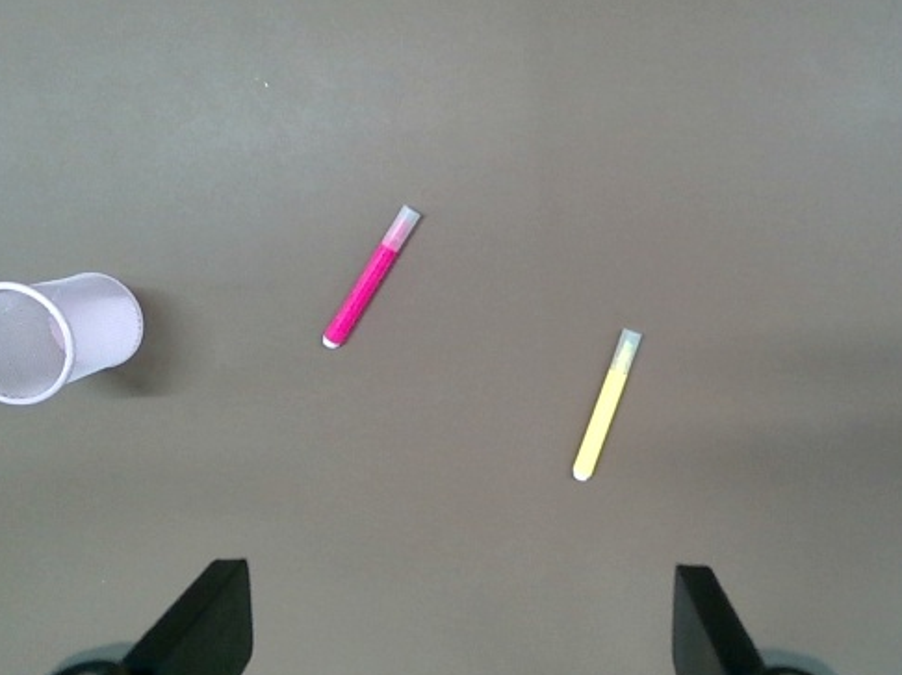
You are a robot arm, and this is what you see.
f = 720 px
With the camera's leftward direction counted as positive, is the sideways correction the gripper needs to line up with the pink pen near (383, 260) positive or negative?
positive
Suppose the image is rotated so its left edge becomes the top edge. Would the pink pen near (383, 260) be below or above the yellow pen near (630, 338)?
above
